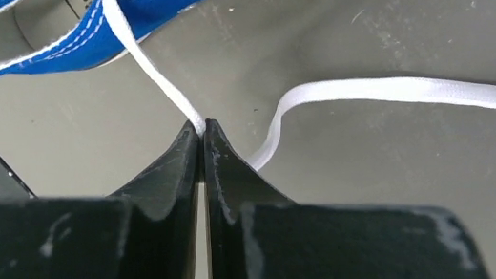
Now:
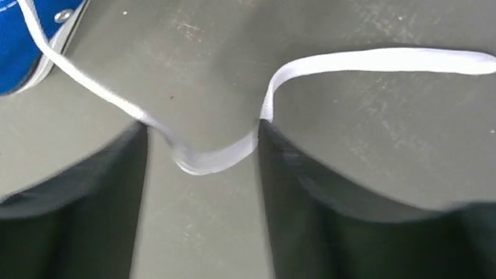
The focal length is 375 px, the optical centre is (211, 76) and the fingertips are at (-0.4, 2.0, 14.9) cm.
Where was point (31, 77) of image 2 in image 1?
[110, 59]
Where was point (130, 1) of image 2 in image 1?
out of view
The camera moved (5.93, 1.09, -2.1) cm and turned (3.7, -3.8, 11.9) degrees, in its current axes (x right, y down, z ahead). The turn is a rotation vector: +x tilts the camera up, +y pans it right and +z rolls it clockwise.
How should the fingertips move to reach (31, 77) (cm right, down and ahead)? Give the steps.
In image 1: (110, 59)
Lens distortion: small
Without the rotation = (110, 59) rotated by (-3.7, 3.8, -11.9) degrees = (137, 101)
Disparity in x = 137 − 31 = 106 px
Pixels from centre = 137 − 211 = -74 px
Depth = (focal length × move right − pixels from centre × move ahead) / disparity = (375 × 5.93 − (-74) × (-2.1)) / 106 = (2223.75 − 155.4) / 106 = 2068.35 / 106 = 19.5 cm
Right of the camera = (x − centre x) × depth / focal length = (31 − 211) × 19.5 / 375 = -9.4 cm
Down from the camera = (y − centre y) × depth / focal length = (77 − 76) × 19.5 / 375 = 0.1 cm
From the fingertips = (right, down, depth) − fingertips = (-9.4, 0.1, 19.5) − (-0.4, 2.0, 14.9) = (-9.0, -1.9, 4.6) cm
Would closing now pinch that exact spot? no
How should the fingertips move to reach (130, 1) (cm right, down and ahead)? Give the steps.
In image 1: out of view, so can't triangulate
Depth ≈ 19.0 cm
Right of the camera = (x − centre x) × depth / focal length = (130 − 211) × 19.0 / 375 = -4.1 cm
Down from the camera = (y − centre y) × depth / focal length = (1 − 76) × 19.0 / 375 = -3.8 cm
From the fingertips = (right, down, depth) − fingertips = (-4.1, -3.8, 19.0) − (-0.4, 2.0, 14.9) = (-3.7, -5.8, 4.1) cm
Would closing now pinch that exact spot? no
